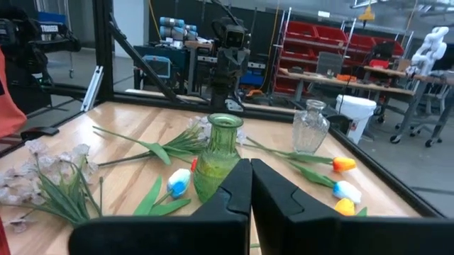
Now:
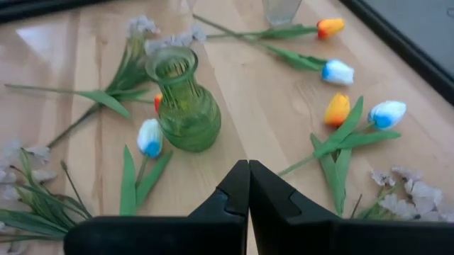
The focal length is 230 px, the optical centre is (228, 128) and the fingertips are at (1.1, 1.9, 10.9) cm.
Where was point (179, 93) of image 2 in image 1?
[223, 136]
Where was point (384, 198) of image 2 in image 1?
out of view
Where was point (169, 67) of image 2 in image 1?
[222, 120]
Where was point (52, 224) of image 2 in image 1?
[74, 206]
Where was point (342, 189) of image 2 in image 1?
out of view
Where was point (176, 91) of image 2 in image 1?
[221, 136]
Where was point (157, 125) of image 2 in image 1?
[189, 173]
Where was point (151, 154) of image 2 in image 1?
[175, 191]
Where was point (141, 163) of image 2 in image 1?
[164, 194]
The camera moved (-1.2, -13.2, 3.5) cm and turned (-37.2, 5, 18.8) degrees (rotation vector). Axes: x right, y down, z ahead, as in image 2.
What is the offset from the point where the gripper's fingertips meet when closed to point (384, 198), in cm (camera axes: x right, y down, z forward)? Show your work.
Same point in image 1: out of view, so can't triangulate
Estimated depth ≈ 25.0 cm
Right of the camera ≈ 17.2 cm
Down from the camera ≈ 7.7 cm
From the fingertips = (right, down, depth) − fingertips = (17.2, 7.7, 25.0) − (1.1, 1.9, 10.9) = (16.1, 5.8, 14.1) cm
Is that point where the fingertips would close? no
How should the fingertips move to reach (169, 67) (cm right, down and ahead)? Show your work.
Same point in image 1: (222, 120)
Lens distortion: small
Without the rotation = (222, 120) rotated by (37.2, -5, -18.8) degrees = (164, -49)
Disparity in y = -49 − 67 = -116 px
Pixels from centre = -49 − 128 = -177 px
Depth = (focal length × move down − pixels from centre × move ahead) ÷ disparity = (230 × (-13.2) − (-177) × 3.5) ÷ (-116) = (-3036 − (-619.5)) ÷ (-116) = -2416.5 ÷ (-116) = 20.8 cm
Right of the camera = (x − centre x) × depth ÷ focal length = (169 − 228) × 20.8 ÷ 230 = -5.3 cm
Down from the camera = (y − centre y) × depth ÷ focal length = (67 − 128) × 20.8 ÷ 230 = -5.5 cm
From the fingertips = (right, down, depth) − fingertips = (-5.3, -5.5, 20.8) − (1.1, 1.9, 10.9) = (-6.4, -7.4, 9.9) cm
Is that point where the fingertips would close? no
